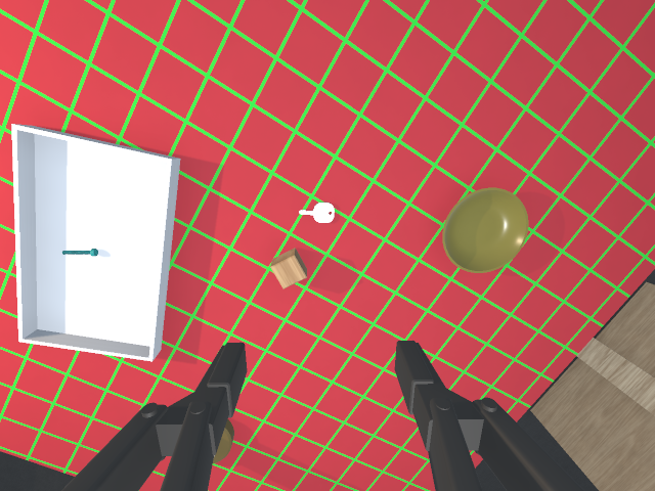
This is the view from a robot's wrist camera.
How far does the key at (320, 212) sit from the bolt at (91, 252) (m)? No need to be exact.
0.29 m
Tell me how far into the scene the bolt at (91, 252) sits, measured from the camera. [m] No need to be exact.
0.40 m
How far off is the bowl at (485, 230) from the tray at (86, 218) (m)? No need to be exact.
0.51 m
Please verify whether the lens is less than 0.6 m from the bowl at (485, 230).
yes
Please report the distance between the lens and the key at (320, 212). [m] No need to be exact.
0.42 m
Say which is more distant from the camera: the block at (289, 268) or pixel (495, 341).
pixel (495, 341)
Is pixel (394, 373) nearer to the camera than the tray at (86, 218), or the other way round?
the tray at (86, 218)
